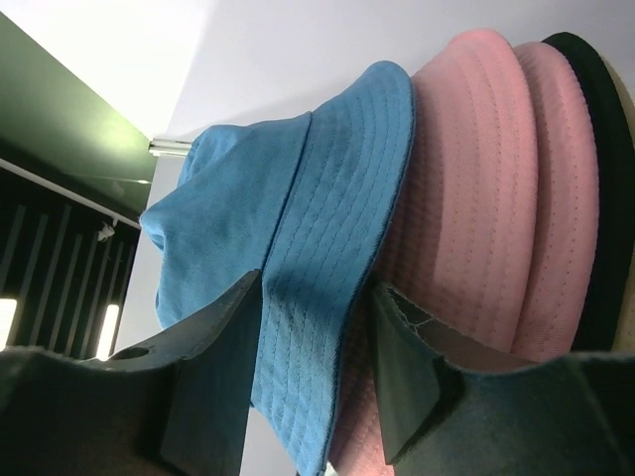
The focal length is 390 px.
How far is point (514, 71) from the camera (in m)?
0.142
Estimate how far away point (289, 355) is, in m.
0.144
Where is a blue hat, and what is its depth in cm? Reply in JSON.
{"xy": [290, 198], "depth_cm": 15.7}
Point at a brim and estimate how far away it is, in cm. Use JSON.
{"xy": [342, 197], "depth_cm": 14.6}
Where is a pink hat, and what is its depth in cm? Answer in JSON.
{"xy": [566, 237], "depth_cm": 12.4}
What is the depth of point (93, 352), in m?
2.626
